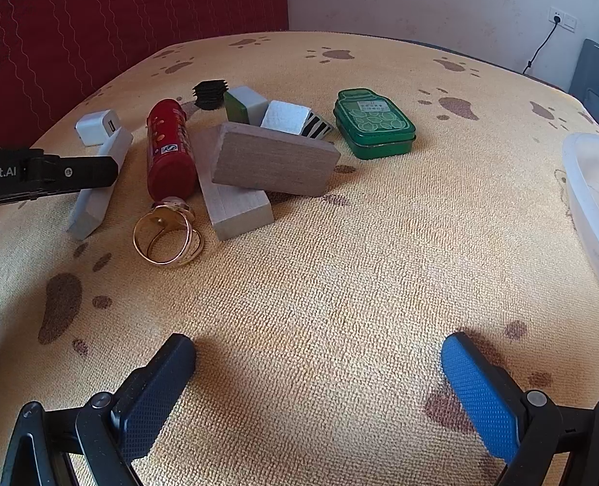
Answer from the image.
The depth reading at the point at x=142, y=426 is 6.4 cm.
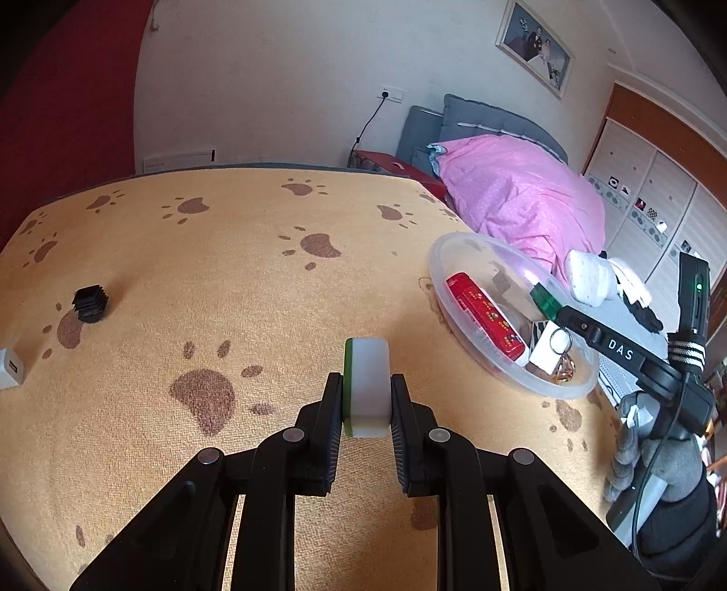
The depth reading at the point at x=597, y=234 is 137.5 cm.
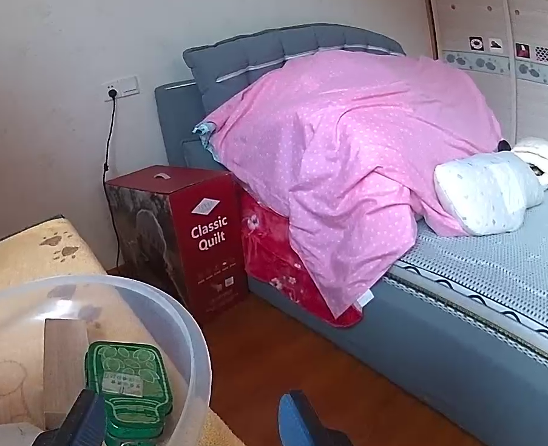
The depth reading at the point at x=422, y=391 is 94.2 cm.
